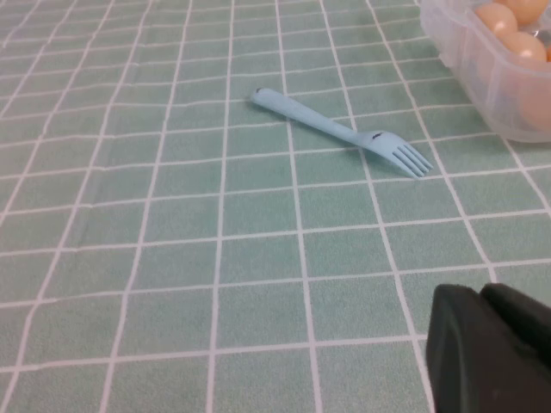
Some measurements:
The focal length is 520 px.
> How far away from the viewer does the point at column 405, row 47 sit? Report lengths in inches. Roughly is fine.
18 inches.
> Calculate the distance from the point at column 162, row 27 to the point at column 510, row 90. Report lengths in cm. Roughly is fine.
36 centimetres.
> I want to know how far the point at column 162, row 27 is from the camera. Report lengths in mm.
535 millimetres.
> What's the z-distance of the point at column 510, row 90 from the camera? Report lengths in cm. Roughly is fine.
31 centimetres.
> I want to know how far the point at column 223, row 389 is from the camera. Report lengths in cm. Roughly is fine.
23 centimetres.
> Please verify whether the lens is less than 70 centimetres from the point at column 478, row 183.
Yes.
